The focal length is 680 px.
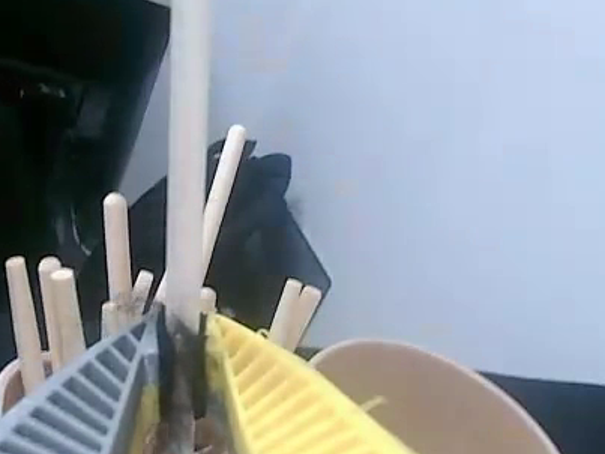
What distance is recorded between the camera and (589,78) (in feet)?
2.506

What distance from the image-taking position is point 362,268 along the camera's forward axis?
3.302 ft

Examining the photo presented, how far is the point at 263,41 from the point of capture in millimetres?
1255

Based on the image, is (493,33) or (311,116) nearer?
(493,33)

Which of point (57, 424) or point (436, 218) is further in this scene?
point (436, 218)

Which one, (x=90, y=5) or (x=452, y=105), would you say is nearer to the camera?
(x=452, y=105)

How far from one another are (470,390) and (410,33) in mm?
819

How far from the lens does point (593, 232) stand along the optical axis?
0.741m

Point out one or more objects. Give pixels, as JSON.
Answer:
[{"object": "chopstick", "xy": [188, 93]}]

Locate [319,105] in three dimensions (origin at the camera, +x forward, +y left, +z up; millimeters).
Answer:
(1116, -27, 198)

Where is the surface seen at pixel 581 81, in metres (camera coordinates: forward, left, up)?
(0.771, -0.307, 0.160)

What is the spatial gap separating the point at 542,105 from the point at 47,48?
0.853 meters

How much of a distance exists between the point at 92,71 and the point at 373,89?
0.569 meters

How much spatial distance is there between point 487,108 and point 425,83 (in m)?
0.116

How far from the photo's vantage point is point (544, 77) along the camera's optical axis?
80.6 centimetres

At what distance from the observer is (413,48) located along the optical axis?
0.971 meters

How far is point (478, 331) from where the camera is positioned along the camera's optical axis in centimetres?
83.2

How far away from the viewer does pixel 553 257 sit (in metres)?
0.771
